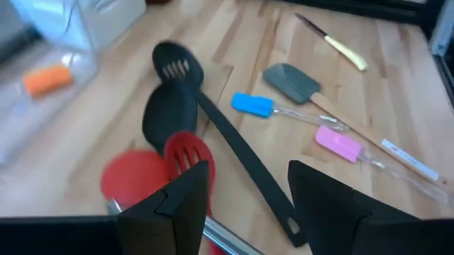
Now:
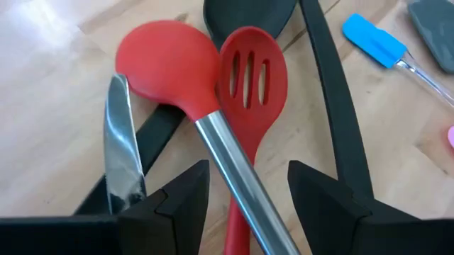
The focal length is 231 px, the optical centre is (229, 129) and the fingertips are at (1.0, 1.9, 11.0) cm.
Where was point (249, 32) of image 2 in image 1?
[177, 136]
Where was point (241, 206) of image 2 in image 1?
[217, 244]
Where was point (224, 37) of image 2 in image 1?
[162, 145]
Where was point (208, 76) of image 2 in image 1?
[163, 177]
